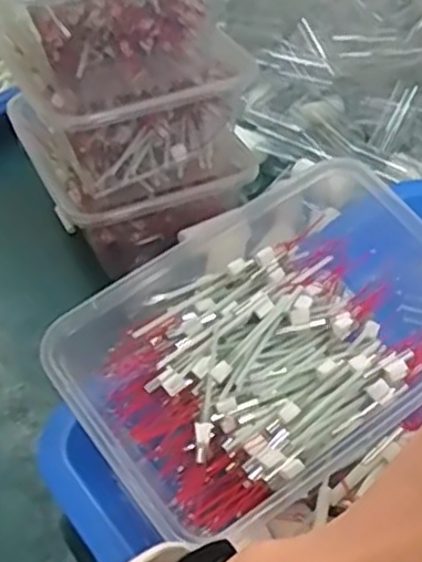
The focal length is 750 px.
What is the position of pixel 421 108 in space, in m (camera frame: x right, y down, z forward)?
(0.149, -0.122, 0.530)

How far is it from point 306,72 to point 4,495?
1.314ft

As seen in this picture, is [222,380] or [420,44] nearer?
[222,380]

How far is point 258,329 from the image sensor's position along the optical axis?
1.068ft

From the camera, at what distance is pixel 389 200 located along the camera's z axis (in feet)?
1.159

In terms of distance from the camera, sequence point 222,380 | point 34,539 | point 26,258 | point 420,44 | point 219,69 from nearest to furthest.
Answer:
point 222,380 < point 34,539 < point 219,69 < point 26,258 < point 420,44

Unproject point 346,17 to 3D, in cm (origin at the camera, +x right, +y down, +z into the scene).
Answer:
(10.8, -20.9, 60.5)

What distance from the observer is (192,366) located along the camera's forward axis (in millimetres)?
320

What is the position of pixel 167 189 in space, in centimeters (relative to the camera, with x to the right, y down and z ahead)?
(-2.4, -5.3, 44.7)

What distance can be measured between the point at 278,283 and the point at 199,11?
0.180m

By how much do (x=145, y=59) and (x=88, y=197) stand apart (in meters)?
0.085

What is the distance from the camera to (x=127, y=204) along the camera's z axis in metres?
0.441

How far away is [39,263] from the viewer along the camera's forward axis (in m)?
0.494

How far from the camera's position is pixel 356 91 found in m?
0.582

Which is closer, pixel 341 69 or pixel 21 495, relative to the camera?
pixel 21 495

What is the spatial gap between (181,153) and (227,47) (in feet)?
0.209

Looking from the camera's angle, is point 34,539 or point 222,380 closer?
point 222,380

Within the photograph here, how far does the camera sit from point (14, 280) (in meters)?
0.489

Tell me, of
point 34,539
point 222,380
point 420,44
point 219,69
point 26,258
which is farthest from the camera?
point 420,44

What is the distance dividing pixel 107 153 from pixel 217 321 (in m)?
0.164

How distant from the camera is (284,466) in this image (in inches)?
11.30

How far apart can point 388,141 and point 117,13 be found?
0.208m

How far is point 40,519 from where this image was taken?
0.352 meters
